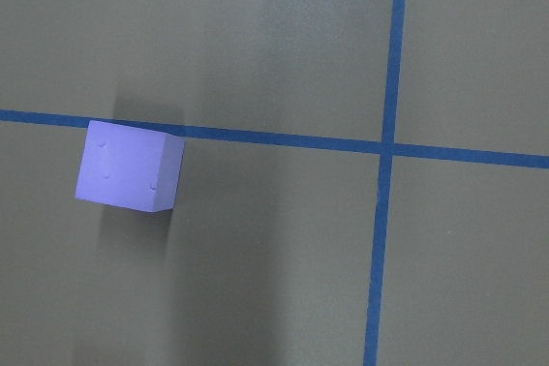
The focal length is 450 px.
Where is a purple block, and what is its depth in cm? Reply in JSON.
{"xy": [130, 167], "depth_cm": 33.4}
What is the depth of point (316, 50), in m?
0.387
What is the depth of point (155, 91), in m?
0.400
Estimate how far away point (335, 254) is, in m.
0.371
